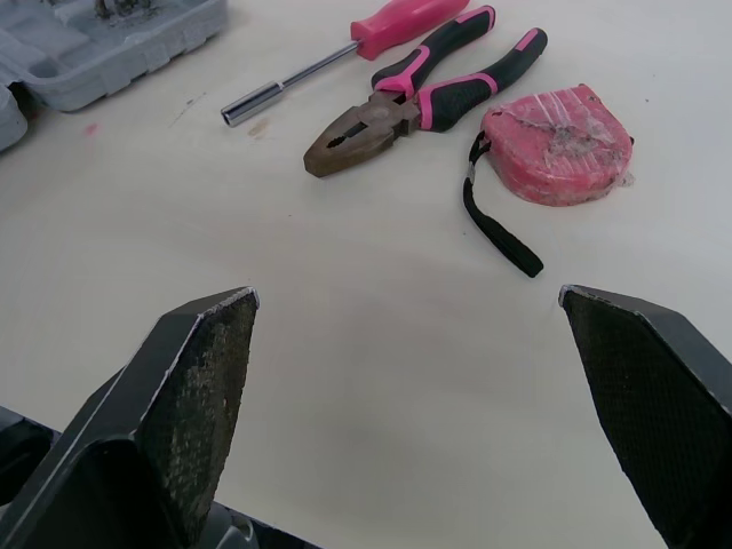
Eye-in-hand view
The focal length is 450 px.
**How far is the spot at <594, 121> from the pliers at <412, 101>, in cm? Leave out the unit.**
8.2

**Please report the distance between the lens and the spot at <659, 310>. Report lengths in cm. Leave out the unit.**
7.4

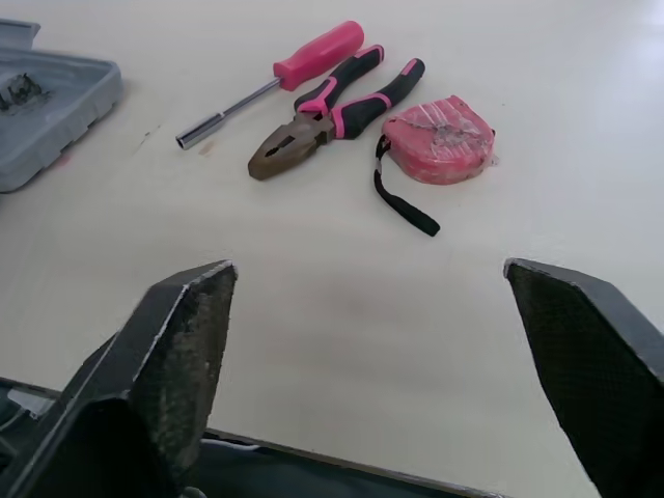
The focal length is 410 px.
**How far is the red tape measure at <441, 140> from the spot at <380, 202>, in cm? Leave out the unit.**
5.1

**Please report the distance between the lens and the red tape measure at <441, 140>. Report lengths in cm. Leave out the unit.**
22.9

